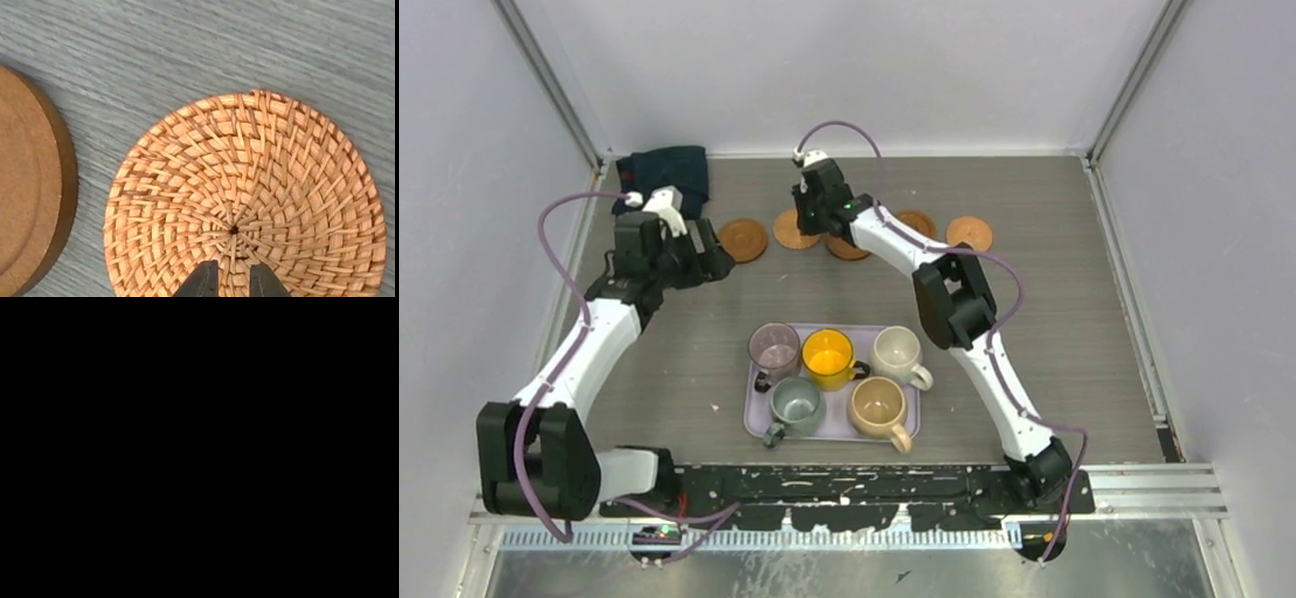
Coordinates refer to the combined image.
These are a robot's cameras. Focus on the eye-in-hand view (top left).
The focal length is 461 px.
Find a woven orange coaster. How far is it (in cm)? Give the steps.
Pixel: (269, 166)
Opposite edges: (113, 289), (369, 174)
Size in pixels = √((369 − 113)² + (289 − 174)²) = 281 px
Physical size ≈ 10.5 cm
Distance = focal length × physical size ÷ size in pixels = 461 × 10.5 ÷ 281 = 17.2 cm
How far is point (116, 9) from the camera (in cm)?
18.4
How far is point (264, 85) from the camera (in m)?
0.172
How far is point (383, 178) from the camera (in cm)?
16.3
